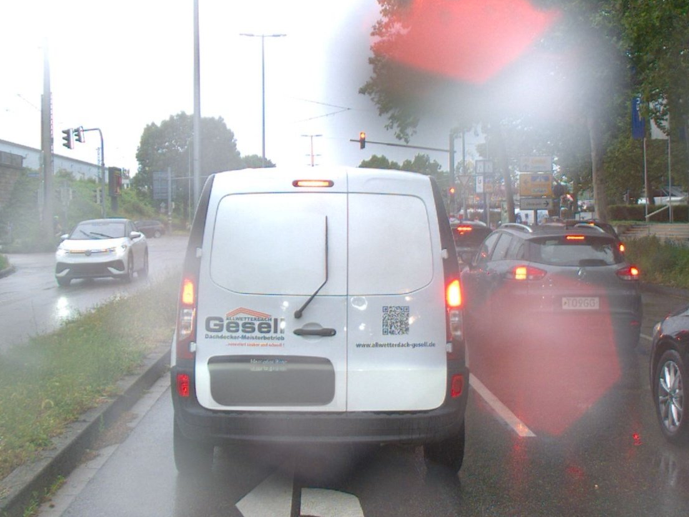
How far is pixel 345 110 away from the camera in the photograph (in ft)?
18.3

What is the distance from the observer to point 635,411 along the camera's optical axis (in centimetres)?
1149

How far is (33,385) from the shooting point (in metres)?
7.84

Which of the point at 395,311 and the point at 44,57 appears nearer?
the point at 395,311

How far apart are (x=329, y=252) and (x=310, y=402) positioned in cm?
79

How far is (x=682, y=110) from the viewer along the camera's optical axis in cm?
3517

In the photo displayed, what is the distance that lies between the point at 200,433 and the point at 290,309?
0.80 metres

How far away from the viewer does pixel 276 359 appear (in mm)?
5566

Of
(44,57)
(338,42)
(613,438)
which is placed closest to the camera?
(338,42)

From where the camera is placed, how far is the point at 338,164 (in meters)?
5.68

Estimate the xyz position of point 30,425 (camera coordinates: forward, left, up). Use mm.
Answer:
(6180, 1911, -968)

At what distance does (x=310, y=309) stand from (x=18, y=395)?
2.61m

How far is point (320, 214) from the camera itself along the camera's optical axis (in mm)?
5601

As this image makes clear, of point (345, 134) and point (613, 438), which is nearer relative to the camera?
point (345, 134)

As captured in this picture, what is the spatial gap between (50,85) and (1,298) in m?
32.9

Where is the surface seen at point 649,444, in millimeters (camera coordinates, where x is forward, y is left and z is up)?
(11267, -3372, -1956)

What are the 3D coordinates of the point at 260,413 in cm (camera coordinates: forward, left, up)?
(559, 47, -81)

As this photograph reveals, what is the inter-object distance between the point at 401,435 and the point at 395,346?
46cm

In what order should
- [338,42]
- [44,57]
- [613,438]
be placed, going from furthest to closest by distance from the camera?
1. [44,57]
2. [613,438]
3. [338,42]

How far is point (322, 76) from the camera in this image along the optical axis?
563 cm

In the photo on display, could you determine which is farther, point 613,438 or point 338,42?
point 613,438

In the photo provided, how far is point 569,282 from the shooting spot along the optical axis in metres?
11.5

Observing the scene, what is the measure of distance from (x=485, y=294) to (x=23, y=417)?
9.45 ft
